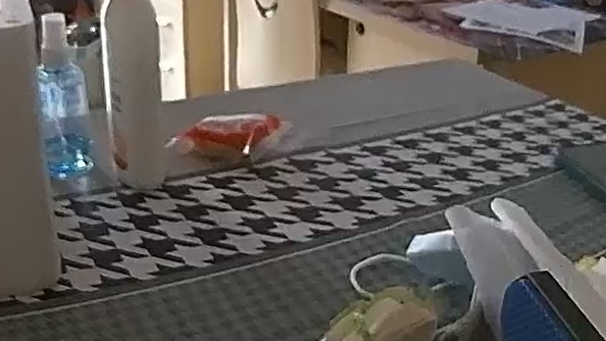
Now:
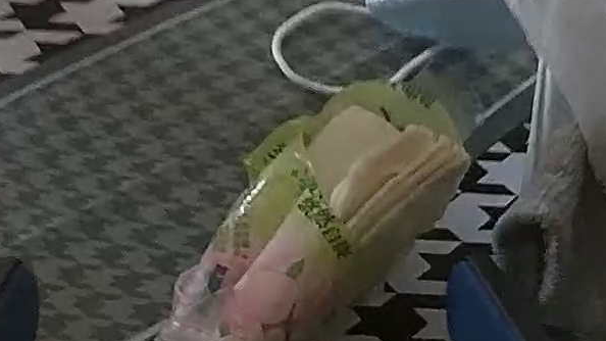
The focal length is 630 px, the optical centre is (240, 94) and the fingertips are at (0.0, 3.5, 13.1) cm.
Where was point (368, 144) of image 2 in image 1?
[390, 309]
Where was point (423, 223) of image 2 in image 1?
out of view
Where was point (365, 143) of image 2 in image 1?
[389, 309]
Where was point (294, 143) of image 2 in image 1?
[356, 311]
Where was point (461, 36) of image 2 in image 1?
[456, 276]
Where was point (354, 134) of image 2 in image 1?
[385, 307]
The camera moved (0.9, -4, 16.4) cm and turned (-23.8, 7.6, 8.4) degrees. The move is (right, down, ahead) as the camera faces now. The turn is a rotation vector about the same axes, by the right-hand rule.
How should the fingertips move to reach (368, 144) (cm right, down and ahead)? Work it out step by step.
Same point in image 1: (390, 309)
Lens distortion: too large to triangulate
Estimated depth ≈ 13.3 cm
Right of the camera = (x - centre x) * depth / focal length = (368 - 240) * 13.3 / 630 = 2.7 cm
Down from the camera = (y - centre y) * depth / focal length = (144 - 94) * 13.3 / 630 = 1.1 cm
Offset = (right, down, depth) - fingertips = (2.7, 1.1, 13.3) - (0.0, 3.5, 13.1) = (2.7, -2.4, 0.2) cm
If I closed now, would that point be between the fingertips? no
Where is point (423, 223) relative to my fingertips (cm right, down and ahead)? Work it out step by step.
Same point in image 1: out of view, so can't triangulate
Estimated depth ≈ 13.4 cm
Right of the camera ≈ 4.1 cm
Down from the camera ≈ 2.9 cm
Offset = (right, down, depth) - fingertips = (4.1, 2.9, 13.4) - (0.0, 3.5, 13.1) = (4.1, -0.6, 0.3) cm
If I closed now, would that point be between the fingertips? maybe
